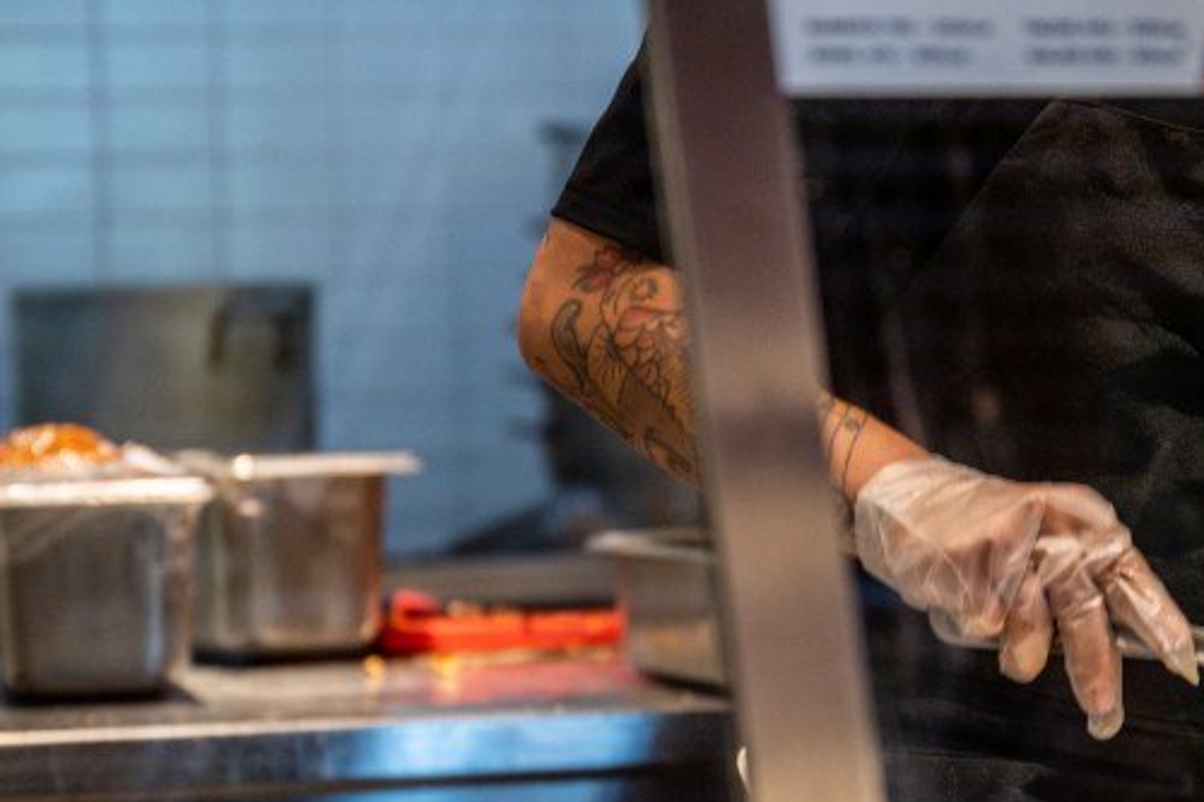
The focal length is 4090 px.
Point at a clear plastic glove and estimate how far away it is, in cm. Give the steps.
Location: (1022, 574)
Endpoints: (863, 487), (1195, 668)
Size in the image = sqrt((1195 - 863)^2 + (668 - 487)^2) = 378 px
Actual size ≈ 15.6 cm
Distance = focal length * actual size / size in the image = 4090 * 15.6 / 378 = 168.8 cm
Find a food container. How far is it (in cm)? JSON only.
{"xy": [85, 579], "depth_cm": 282.7}
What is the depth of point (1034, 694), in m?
1.735
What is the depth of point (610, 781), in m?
2.726
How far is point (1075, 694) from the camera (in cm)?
173.9
